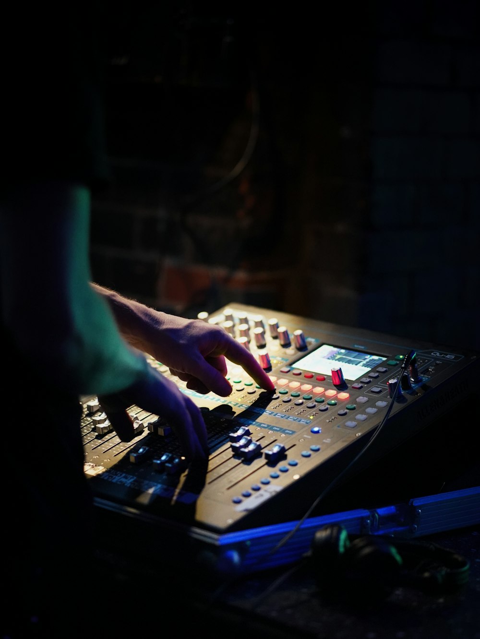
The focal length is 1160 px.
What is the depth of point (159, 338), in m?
1.393
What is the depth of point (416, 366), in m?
1.400
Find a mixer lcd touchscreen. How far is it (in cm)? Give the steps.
Location: (339, 360)
Edges: (295, 361), (383, 361)
Apparent span = 383 - 295 = 88 px
Real span ~ 11.3 cm
Distance = focal length * real span / apparent span = 1160 * 11.3 / 88 = 149.0 cm
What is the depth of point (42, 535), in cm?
112.5
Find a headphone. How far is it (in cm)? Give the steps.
Location: (381, 566)
Edges: (312, 561), (468, 571)
Apparent span = sqrt((468 - 312)**2 + (571 - 561)**2) = 156 px
Real span ~ 16.0 cm
Distance = focal length * real span / apparent span = 1160 * 16.0 / 156 = 119.0 cm
